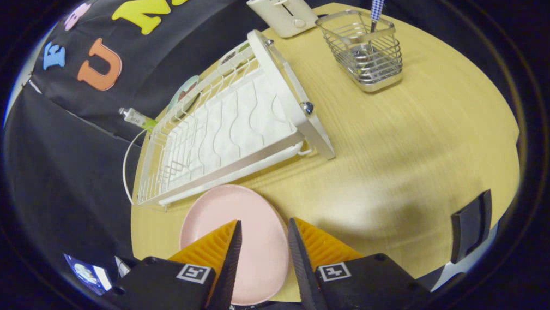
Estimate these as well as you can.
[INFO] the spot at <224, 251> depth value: 91 mm.
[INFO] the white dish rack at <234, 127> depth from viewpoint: 314 mm.
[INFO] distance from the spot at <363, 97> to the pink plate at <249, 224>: 249 mm.
